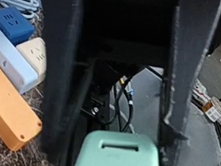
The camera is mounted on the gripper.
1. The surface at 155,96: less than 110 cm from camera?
Yes
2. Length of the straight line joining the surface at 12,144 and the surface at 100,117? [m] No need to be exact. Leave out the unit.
0.19
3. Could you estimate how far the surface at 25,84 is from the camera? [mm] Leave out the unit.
355
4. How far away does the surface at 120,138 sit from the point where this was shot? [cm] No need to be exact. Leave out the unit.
9
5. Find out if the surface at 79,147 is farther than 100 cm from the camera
No
